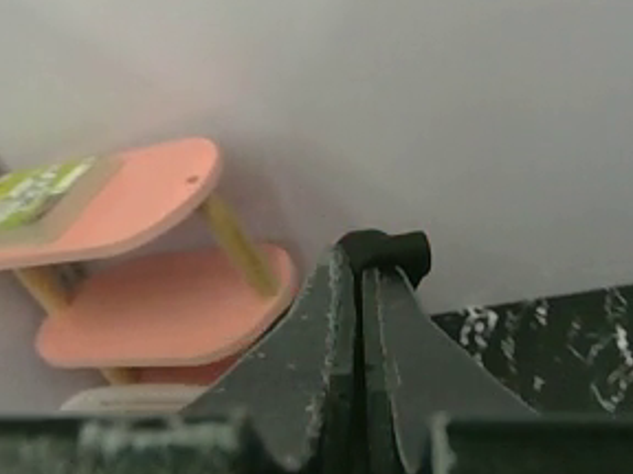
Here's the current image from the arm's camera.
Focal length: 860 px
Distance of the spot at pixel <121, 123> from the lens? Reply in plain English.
The spot at pixel <121, 123> has a depth from the camera of 103.8 cm.
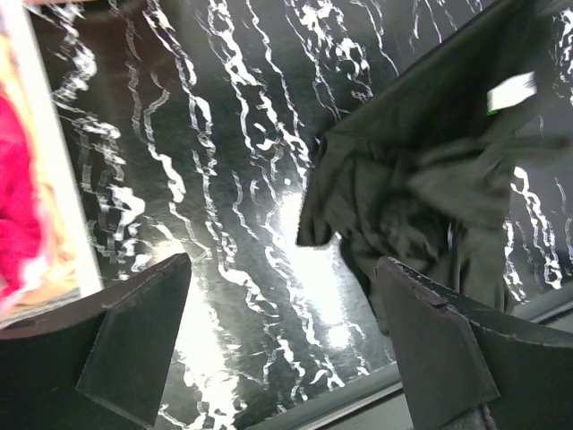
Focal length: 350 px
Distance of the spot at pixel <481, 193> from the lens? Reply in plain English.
The spot at pixel <481, 193> has a depth from the camera of 40.5 cm.
